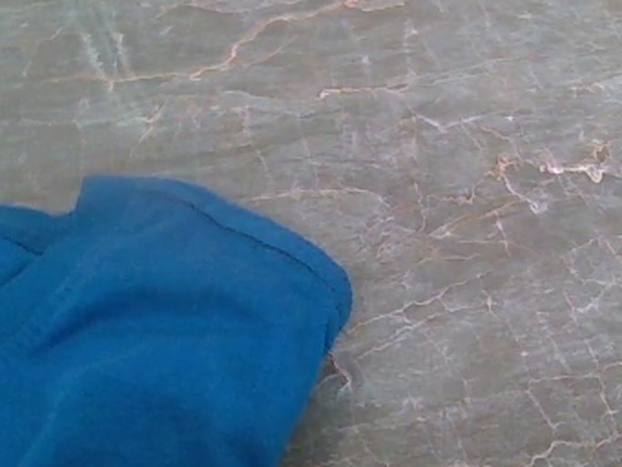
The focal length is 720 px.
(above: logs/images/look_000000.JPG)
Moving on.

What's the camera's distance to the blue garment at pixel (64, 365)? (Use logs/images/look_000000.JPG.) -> 17.9 cm
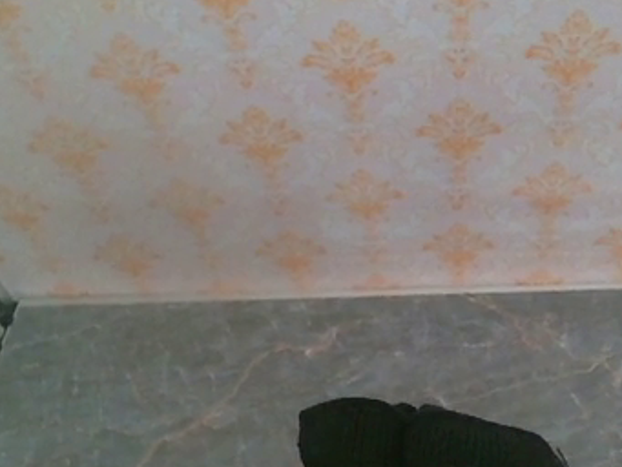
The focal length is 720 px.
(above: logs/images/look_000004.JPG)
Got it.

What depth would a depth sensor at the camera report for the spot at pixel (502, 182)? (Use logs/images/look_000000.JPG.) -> 23.9 cm
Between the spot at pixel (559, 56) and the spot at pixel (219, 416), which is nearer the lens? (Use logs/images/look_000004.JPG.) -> The spot at pixel (559, 56)
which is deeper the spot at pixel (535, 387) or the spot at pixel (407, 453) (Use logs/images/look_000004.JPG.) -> The spot at pixel (535, 387)
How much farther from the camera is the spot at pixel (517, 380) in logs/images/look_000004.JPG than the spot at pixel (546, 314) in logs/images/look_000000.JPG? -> 33.7 cm
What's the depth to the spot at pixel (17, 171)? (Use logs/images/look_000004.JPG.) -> 57.3 cm
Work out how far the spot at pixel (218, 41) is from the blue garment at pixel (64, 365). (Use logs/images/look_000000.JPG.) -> 18.7 cm
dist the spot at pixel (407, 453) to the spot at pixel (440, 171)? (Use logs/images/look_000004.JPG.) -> 45.9 cm
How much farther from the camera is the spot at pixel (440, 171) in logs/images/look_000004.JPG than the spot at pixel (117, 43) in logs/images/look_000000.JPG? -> 19.1 cm
